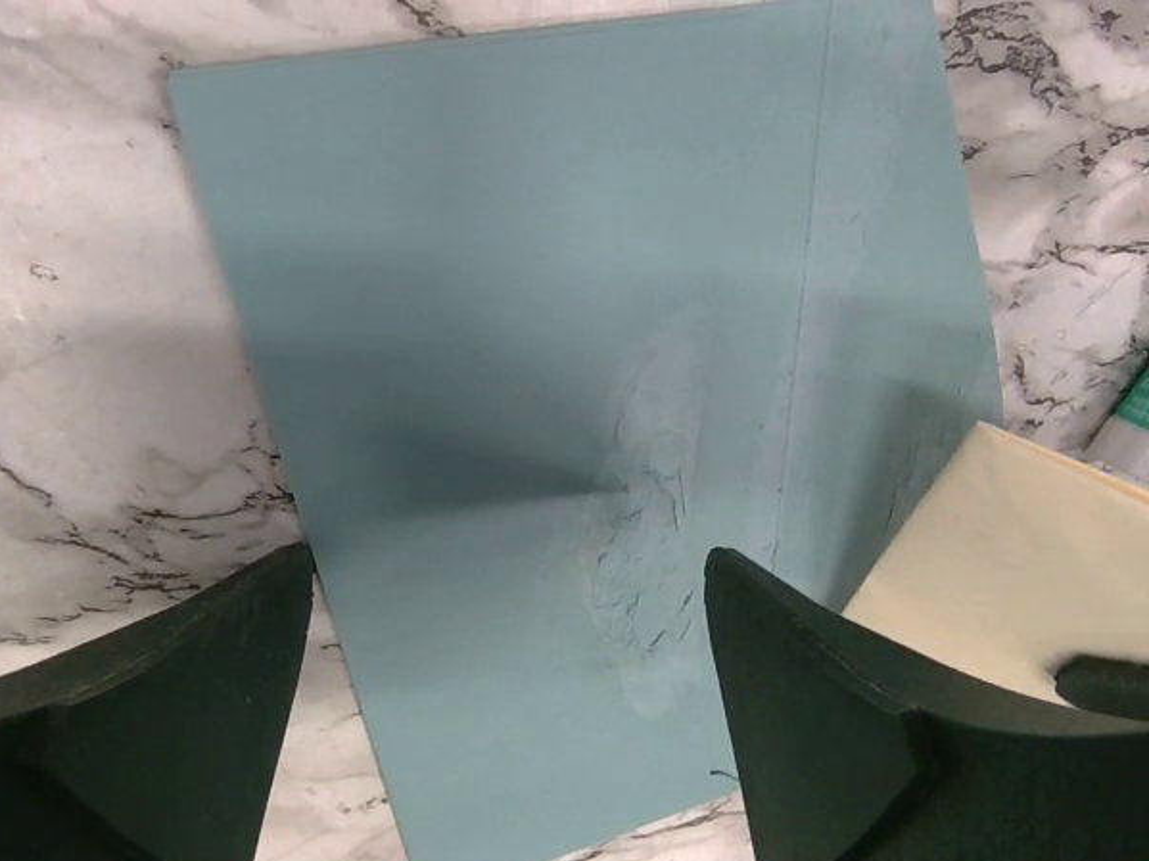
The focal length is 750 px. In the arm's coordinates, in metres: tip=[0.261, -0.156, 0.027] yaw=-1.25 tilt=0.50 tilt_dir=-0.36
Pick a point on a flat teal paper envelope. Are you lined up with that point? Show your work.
Flat teal paper envelope: pixel (576, 384)
Spot straight below the gripper: (486, 525)
Error right in the image ≈ 0.019 m
Error up in the image ≈ 0.031 m
Image right, in the arm's axes = (cos(yaw), sin(yaw)) = (cos(-1.25), sin(-1.25)) = (0.315, -0.949)
Image up, in the arm's axes = (-sin(yaw), cos(yaw)) = (0.949, 0.315)
Move = error right × image right + error up × image up = 0.019 × (0.315, -0.949) + 0.031 × (0.949, 0.315) = (0.035, -0.008) m
New position = tip + move = (0.261, -0.156) + (0.035, -0.008) = (0.296, -0.164) m
Length of the move = √(0.035² + (-0.008)²) = 0.036 m
Lined up (within 0.02 m)? 0.036 ≥ 0.02, so no
